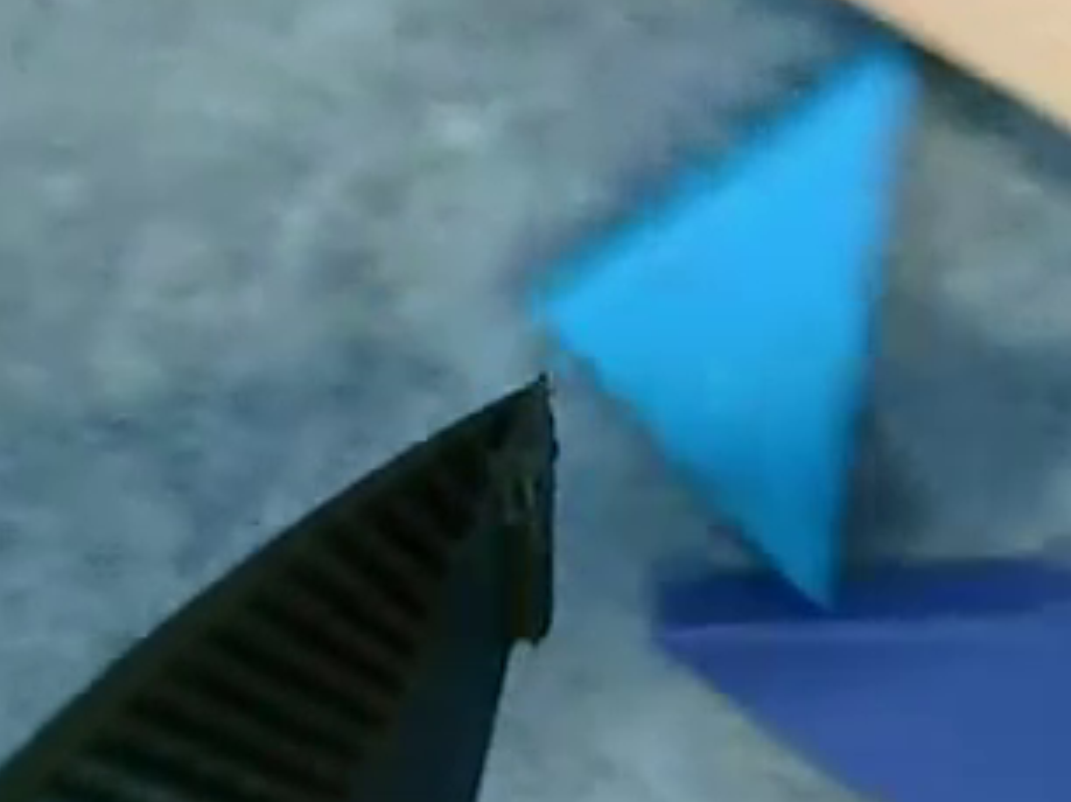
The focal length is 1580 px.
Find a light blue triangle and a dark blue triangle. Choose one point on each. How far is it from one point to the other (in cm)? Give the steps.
Light blue triangle: at (757, 327), depth ~ 12.7 cm
Dark blue triangle: at (943, 695), depth ~ 13.8 cm
Offset across the image ~ 3.7 cm
Depth offset = 13.8 - 12.7 = 1.1 cm
Straight-line distance = sqrt(offset across the image**2 + depth offset**2) = sqrt(3.7**2 + 1.1**2) = 3.9 cm
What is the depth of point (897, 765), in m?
0.142
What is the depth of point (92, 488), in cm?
14.7
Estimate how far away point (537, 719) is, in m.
0.153
